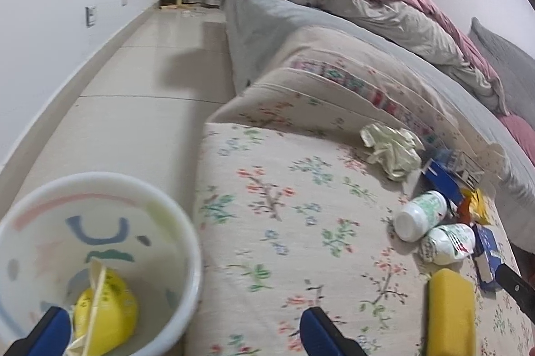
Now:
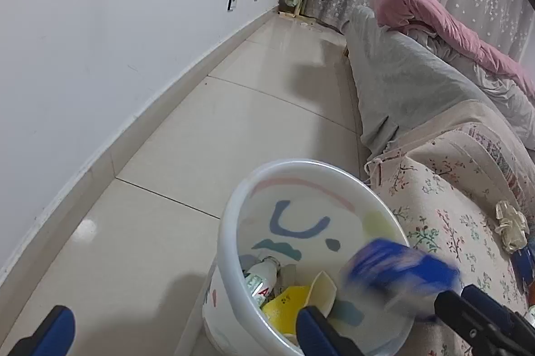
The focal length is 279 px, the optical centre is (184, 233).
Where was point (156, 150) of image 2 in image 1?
[33, 186]
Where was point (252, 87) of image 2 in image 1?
[123, 94]
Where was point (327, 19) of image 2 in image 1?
[211, 0]
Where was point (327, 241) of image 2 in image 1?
[138, 238]
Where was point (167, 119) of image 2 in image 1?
[41, 153]
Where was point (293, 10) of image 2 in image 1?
[175, 1]
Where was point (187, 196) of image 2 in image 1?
hidden
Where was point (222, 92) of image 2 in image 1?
[92, 109]
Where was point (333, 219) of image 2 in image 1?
[128, 218]
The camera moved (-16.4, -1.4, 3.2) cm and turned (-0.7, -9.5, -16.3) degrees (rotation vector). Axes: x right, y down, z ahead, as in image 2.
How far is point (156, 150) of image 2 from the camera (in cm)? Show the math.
Same point in image 1: (33, 186)
Lens distortion: too large to triangulate
Estimated depth ~ 66.2 cm
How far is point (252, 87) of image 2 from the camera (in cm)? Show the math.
Same point in image 1: (123, 94)
Lens distortion: too large to triangulate
Estimated depth ~ 88.1 cm
